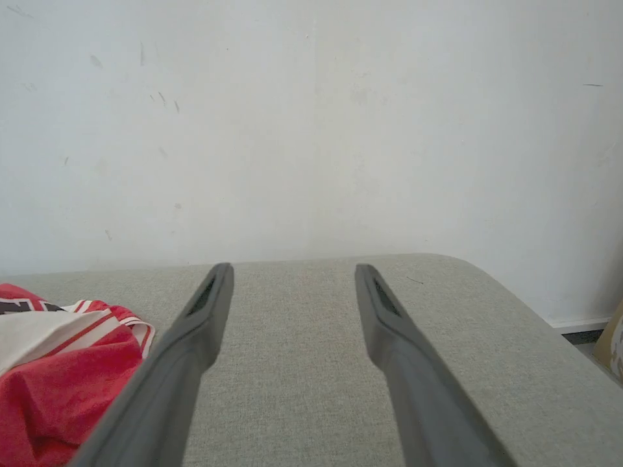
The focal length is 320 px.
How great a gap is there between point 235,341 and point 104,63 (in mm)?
407

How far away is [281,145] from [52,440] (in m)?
0.420

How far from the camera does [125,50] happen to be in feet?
1.333

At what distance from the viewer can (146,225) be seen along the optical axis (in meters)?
0.519

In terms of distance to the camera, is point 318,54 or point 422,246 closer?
point 318,54

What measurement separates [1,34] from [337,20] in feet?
1.442

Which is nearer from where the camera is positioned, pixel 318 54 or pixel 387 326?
pixel 387 326

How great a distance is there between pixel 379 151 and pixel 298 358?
35.8 centimetres

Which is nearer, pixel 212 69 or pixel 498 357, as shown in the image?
pixel 498 357

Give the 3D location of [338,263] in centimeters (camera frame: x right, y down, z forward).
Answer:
(3.6, 4.2, 44.8)

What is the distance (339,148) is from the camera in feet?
1.652

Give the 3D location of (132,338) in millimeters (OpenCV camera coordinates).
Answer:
(-142, 83, 247)

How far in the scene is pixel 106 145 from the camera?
0.456 metres

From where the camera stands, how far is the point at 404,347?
7.4 cm

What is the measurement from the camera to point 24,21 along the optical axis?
37.5cm

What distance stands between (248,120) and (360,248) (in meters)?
0.291

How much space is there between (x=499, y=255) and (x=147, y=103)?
664 millimetres

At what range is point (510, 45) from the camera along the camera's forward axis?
46.5cm

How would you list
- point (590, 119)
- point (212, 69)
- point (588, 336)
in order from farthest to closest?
point (588, 336), point (590, 119), point (212, 69)

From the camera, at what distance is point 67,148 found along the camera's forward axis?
450mm

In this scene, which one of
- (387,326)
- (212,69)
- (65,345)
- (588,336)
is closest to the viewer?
(387,326)

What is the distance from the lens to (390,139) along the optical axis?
0.507m

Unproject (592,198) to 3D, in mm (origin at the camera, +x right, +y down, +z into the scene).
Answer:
(517, -65, 600)
